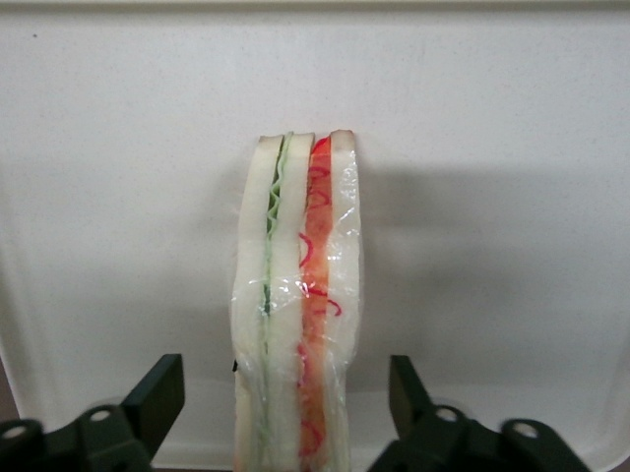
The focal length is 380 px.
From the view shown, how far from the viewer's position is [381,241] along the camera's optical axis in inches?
7.94

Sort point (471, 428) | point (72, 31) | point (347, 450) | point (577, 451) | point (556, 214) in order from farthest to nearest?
point (577, 451) → point (556, 214) → point (72, 31) → point (347, 450) → point (471, 428)

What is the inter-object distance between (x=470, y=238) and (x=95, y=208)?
198mm

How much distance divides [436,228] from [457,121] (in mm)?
54

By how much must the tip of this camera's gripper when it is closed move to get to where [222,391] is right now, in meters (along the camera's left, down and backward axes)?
(0.047, 0.041, -0.073)

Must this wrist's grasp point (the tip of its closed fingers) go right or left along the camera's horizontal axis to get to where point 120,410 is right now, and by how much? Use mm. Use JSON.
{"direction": "left", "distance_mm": 46}

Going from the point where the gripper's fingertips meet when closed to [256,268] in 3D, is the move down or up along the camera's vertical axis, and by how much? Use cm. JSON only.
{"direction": "up", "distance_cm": 4.2}

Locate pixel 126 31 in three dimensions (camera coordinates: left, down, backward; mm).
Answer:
(87, -96, -173)

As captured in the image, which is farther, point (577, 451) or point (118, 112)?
point (577, 451)

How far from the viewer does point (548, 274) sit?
0.673ft

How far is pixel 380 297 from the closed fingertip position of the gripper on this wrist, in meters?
0.07

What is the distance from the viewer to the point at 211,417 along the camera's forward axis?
0.798 ft

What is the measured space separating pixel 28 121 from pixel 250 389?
0.568 ft

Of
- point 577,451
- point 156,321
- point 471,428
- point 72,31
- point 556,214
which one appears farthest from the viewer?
point 577,451

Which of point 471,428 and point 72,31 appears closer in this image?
point 471,428

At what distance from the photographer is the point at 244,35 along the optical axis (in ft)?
0.57

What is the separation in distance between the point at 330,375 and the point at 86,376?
0.19 m

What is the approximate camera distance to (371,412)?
23.8 cm

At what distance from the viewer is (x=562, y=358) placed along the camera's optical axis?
0.22m

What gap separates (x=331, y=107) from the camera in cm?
18.1

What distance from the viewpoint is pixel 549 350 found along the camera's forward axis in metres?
0.22

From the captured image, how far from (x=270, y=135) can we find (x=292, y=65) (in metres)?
0.03

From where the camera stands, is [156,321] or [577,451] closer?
[156,321]

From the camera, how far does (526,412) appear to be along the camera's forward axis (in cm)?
23.5

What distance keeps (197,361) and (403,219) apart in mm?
147

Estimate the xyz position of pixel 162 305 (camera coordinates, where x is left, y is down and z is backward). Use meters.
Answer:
(0.089, 0.037, -0.218)

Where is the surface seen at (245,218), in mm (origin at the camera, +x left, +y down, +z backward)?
(29, -9, -155)
